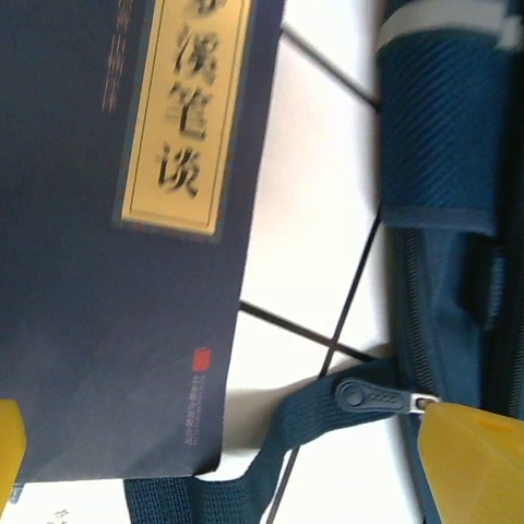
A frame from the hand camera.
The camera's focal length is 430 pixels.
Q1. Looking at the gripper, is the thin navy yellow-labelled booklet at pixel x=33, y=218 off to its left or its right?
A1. left

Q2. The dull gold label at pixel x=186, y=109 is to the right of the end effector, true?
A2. No.

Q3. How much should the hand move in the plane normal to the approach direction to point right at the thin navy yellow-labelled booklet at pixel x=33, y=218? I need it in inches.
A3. 2.0 left; 1.2 up

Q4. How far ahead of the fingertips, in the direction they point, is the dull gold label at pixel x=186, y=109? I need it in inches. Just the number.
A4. 2.8

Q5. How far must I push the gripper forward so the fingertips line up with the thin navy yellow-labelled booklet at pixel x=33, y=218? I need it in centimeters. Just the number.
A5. 4.2

